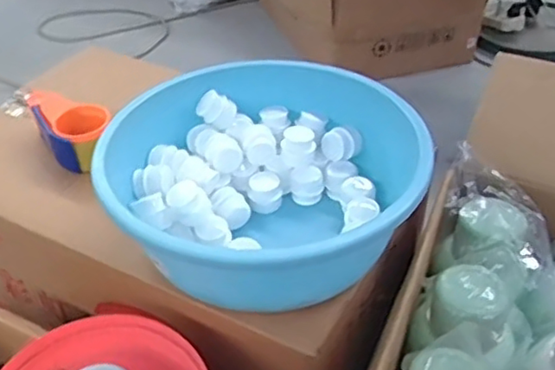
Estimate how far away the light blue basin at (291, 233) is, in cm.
75.9
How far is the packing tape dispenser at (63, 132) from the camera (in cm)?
92.4
